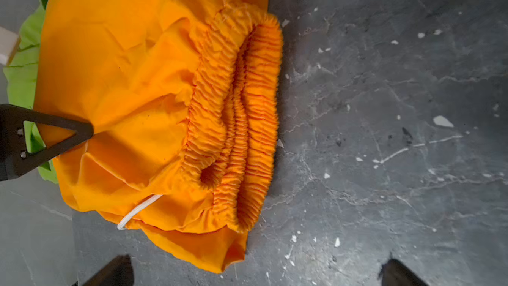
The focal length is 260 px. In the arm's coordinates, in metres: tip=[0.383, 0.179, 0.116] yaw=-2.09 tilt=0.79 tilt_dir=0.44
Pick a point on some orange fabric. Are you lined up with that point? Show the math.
Orange fabric: at (162, 41)
Where the gripper would land, going straight down: (352, 196)
Gap right in the image ≈ -0.143 m
Gap up in the image ≈ 0.109 m
Image right, in the arm's axes = (cos(yaw), sin(yaw)) = (cos(-2.09), sin(-2.09)) = (-0.496, -0.868)
Image up, in the arm's axes = (-sin(yaw), cos(yaw)) = (0.868, -0.496)
Move = gap right × image right + gap up × image up = -0.143 × (-0.496, -0.868) + 0.109 × (0.868, -0.496) = (0.166, 0.070) m
Target = tip + move = (0.383, 0.179) + (0.166, 0.070) = (0.549, 0.249) m
Distance to move = √(0.166² + 0.070²) = 0.180 m
Lined up (within 0.02 m)? 0.180 ≥ 0.02, so no
